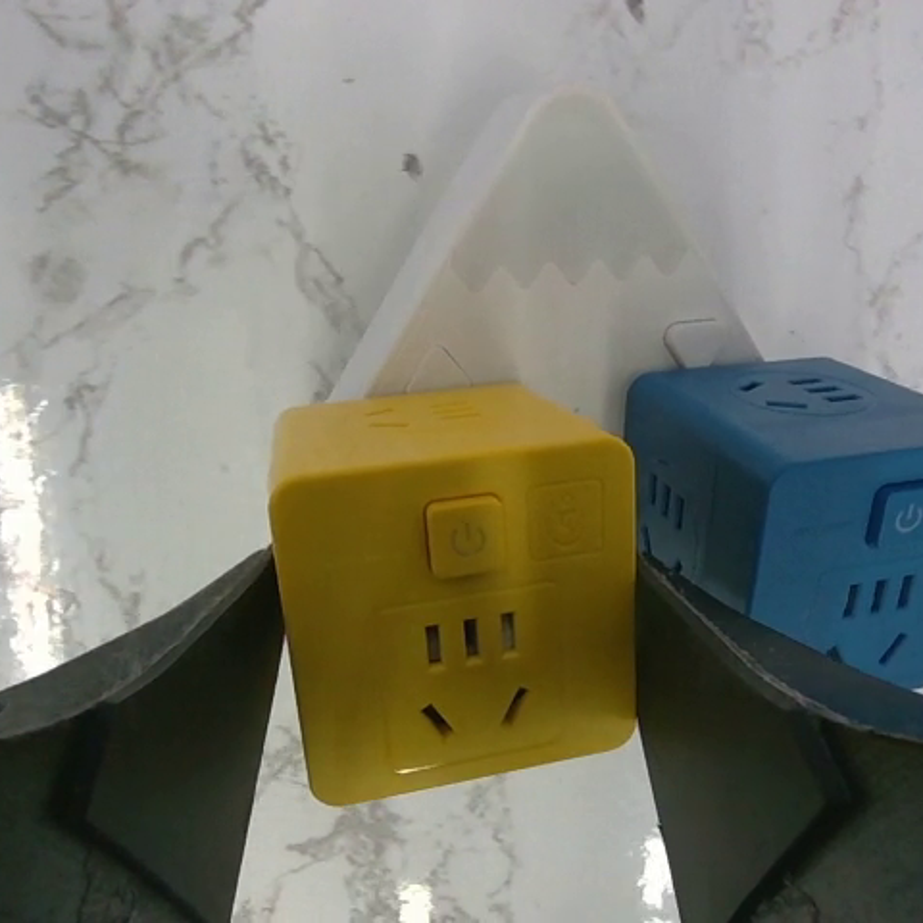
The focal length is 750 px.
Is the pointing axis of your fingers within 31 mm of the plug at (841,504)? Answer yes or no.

no

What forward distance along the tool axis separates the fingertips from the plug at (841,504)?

0.5 cm

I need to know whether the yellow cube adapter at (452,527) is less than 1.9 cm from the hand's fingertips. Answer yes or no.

no

